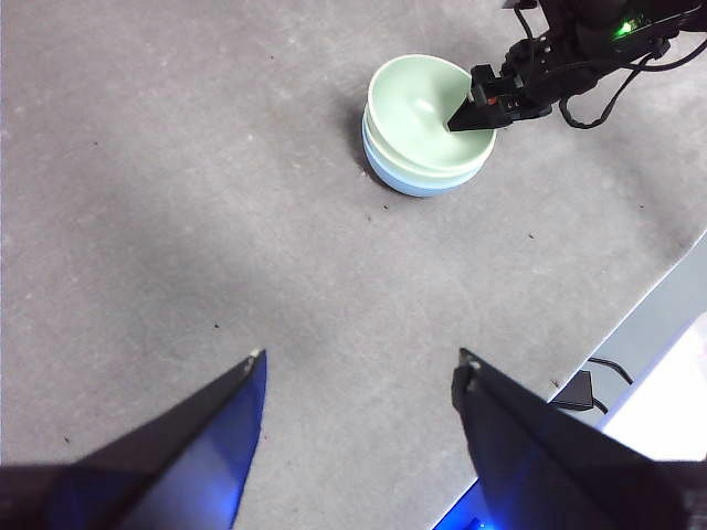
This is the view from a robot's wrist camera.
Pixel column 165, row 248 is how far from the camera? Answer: 49.3 cm
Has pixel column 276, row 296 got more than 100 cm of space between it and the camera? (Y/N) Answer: N
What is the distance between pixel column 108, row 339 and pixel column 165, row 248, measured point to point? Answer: 9.9 cm
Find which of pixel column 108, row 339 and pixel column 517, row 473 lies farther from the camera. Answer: pixel column 108, row 339
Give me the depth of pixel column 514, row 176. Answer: 60.0 cm
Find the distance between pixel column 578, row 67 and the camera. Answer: 41.6 cm
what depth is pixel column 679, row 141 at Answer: 67.0 cm
